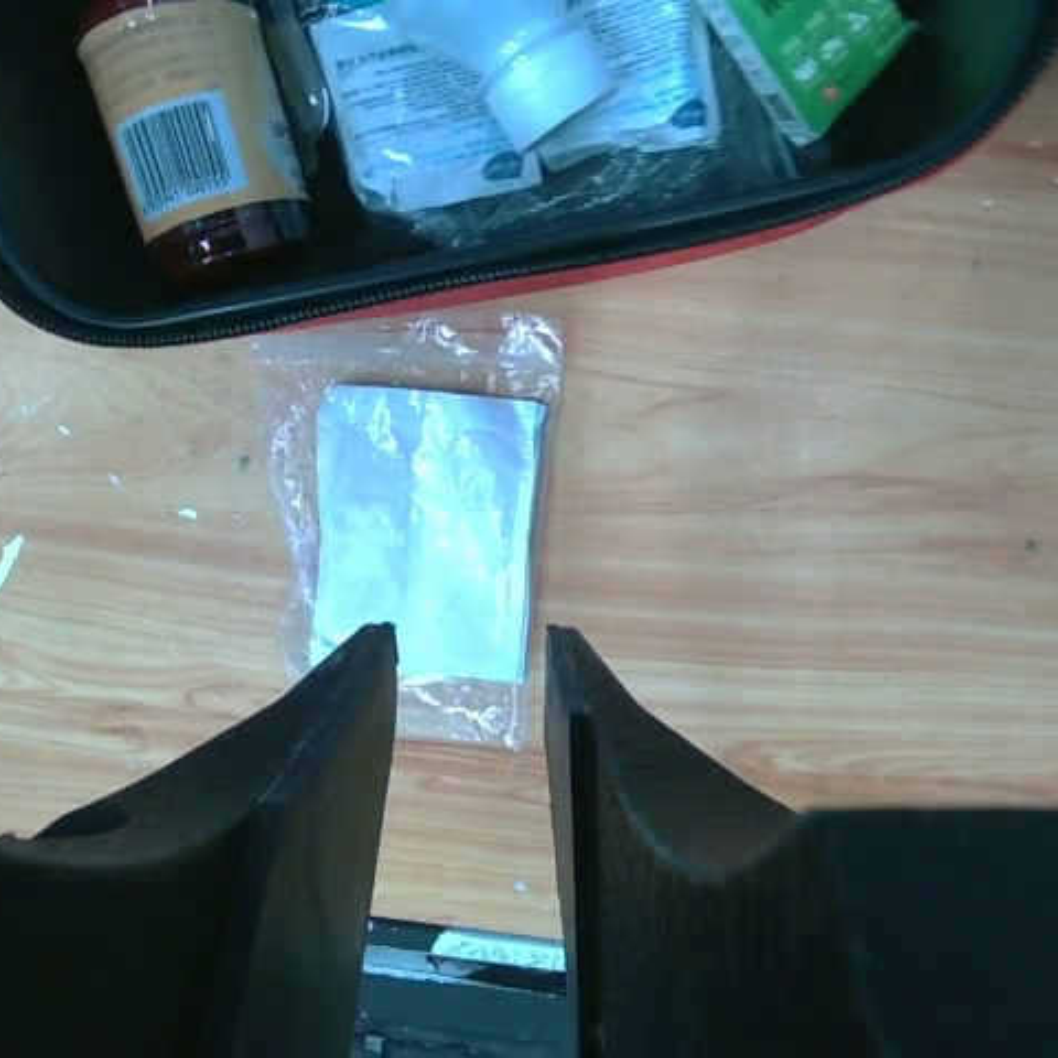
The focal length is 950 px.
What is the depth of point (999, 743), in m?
0.29
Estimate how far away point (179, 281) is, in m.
0.23
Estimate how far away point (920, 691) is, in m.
0.29
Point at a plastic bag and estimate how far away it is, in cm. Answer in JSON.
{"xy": [413, 402], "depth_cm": 27.6}
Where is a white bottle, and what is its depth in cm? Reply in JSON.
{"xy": [516, 42], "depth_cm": 21.1}
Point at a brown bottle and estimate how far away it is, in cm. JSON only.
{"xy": [173, 54], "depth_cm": 21.8}
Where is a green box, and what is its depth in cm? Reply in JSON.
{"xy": [807, 45], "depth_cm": 22.0}
